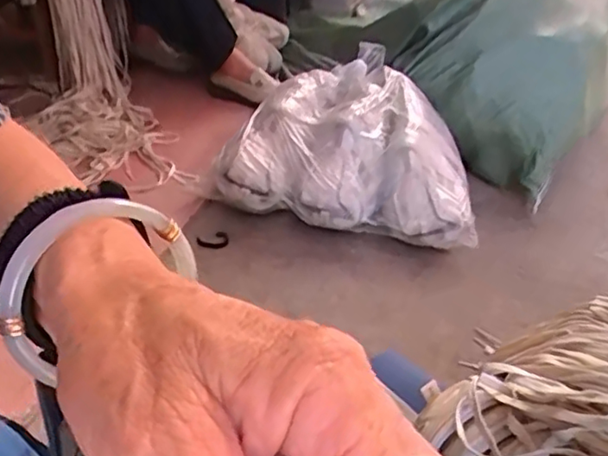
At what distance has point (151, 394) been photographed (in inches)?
5.28

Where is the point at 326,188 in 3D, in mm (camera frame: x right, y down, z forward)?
(40, -71, 1107)

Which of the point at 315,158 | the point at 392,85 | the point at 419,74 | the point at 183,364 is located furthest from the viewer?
the point at 419,74

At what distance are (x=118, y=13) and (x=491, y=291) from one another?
1.194 m

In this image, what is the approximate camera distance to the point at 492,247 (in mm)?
1076

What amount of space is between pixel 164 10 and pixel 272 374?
1640mm

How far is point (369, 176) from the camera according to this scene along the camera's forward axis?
112.4 centimetres

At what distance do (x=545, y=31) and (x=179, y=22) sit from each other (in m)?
0.944

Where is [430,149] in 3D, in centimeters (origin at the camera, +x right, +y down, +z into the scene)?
(23.5, -14.5, 113.8)

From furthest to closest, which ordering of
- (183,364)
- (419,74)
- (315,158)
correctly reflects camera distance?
1. (419,74)
2. (315,158)
3. (183,364)

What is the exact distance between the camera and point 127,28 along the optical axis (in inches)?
65.27

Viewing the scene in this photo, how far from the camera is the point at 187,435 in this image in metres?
0.127

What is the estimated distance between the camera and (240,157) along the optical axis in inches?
44.83

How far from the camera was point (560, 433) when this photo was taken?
387 millimetres

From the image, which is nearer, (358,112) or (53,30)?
(358,112)

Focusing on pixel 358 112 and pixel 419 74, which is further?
pixel 419 74

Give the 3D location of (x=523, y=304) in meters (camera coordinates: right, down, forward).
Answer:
(0.385, 0.134, 1.066)

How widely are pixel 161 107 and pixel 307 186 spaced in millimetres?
648

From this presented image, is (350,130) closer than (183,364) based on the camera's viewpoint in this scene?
No

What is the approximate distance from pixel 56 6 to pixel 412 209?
38.73 inches

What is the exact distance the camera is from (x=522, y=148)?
119.1cm

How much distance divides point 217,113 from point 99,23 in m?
0.351

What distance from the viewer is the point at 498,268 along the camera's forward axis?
107.9 cm
